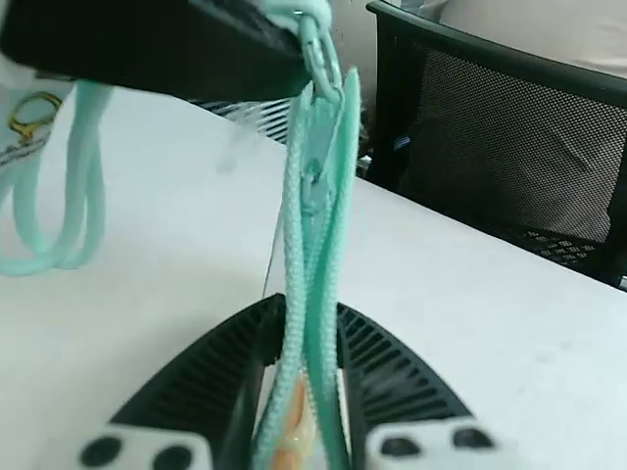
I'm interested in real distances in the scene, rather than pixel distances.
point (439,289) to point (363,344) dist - 13.2 inches.
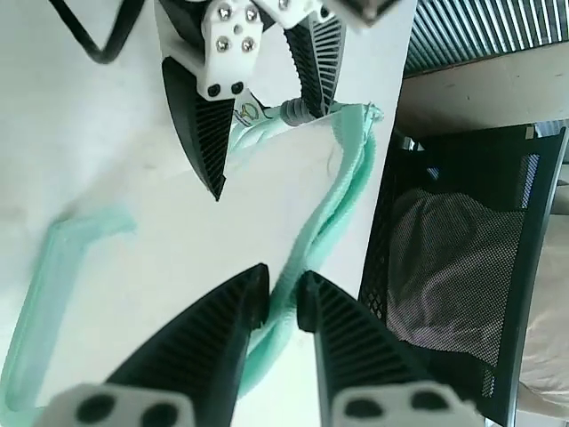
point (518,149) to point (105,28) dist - 23.2 inches.
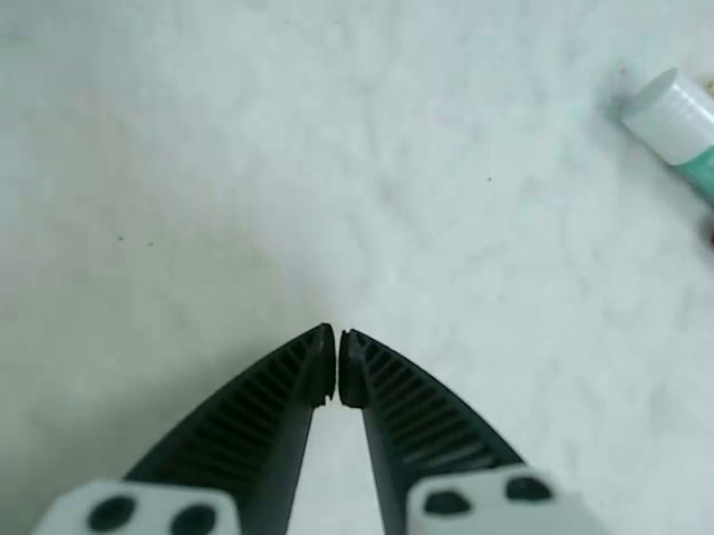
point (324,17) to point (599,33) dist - 3.6 inches.
